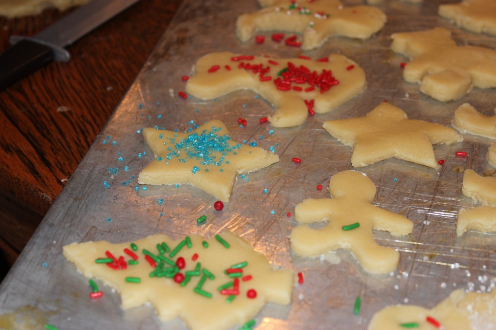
**What's the depth of the cookie cutout located at (x=280, y=83) in this frame (centimetres)?**
45.0

**What distance separates the point at (x=359, y=138) from the camera (centimetres)?**
41.7

**How far apart, point to point, are the point at (x=228, y=195) and the cookie cutout located at (x=280, y=83) (centimetres)?**
9.0

**Roughly how far is the point at (x=359, y=138) from the point at (x=103, y=145) in the actual scene (centimetres)?**
13.5

**Give the depth of the point at (x=103, y=145) relative to the camera. [centimetres]**
42.1

